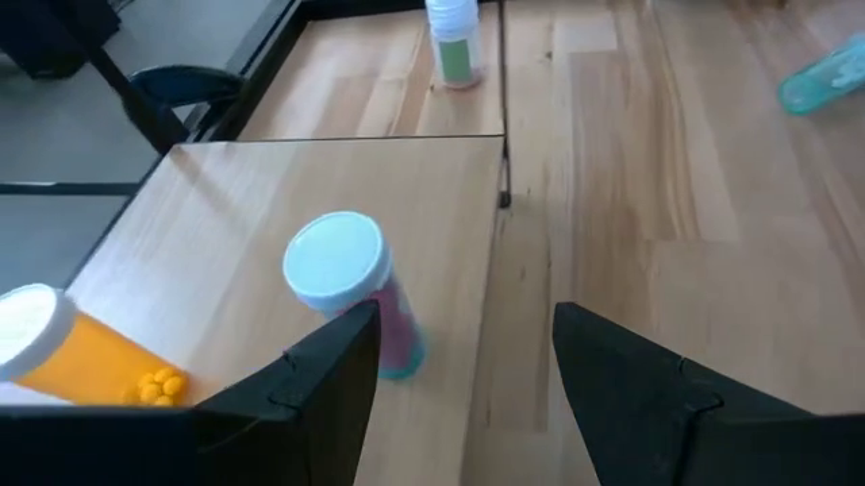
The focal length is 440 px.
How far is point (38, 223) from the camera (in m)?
1.753
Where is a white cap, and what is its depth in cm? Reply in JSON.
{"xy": [37, 309], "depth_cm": 11.9}
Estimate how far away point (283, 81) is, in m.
0.367
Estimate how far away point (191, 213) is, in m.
0.220
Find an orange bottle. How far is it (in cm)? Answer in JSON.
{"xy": [68, 357], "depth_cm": 12.3}
